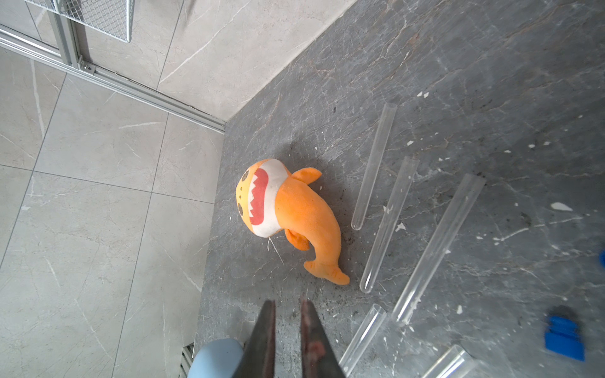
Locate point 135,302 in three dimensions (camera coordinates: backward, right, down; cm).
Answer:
(-59.3, -43.8, 29.6)

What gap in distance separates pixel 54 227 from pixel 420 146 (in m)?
0.79

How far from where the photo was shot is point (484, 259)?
0.17m

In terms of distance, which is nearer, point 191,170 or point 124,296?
point 124,296

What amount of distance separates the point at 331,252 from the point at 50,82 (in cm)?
80.7

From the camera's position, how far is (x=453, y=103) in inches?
8.36

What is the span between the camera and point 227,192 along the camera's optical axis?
2.093 ft

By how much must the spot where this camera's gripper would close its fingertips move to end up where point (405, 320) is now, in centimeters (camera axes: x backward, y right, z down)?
(-11.6, 11.4, 7.2)

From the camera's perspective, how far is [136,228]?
61.8 centimetres

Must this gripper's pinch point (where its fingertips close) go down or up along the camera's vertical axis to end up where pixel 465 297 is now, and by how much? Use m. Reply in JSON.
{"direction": "down", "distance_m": 0.035}

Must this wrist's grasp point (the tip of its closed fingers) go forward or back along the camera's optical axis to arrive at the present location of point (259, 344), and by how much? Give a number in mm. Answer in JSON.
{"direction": "back", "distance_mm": 26}

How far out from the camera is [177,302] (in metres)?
0.65

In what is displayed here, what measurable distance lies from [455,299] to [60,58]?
0.93m

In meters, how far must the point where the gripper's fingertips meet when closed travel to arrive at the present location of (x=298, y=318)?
0.27

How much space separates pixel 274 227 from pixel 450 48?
29.4cm

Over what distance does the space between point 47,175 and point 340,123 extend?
711 mm

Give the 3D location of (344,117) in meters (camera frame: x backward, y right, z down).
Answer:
(-0.322, 0.081, -0.102)

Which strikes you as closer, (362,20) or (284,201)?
(284,201)

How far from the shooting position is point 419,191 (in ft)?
0.73

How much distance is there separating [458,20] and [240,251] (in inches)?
20.12

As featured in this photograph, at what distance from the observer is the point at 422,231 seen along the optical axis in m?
0.21

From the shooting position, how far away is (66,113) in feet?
1.83

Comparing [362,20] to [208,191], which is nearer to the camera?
[362,20]

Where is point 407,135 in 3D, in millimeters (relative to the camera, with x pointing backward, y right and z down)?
(-242, 133, -58)

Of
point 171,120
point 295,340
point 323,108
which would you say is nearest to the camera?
point 295,340

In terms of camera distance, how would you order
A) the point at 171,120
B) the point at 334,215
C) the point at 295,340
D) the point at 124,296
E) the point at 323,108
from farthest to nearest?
1. the point at 171,120
2. the point at 124,296
3. the point at 323,108
4. the point at 295,340
5. the point at 334,215

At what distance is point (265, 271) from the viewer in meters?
0.41
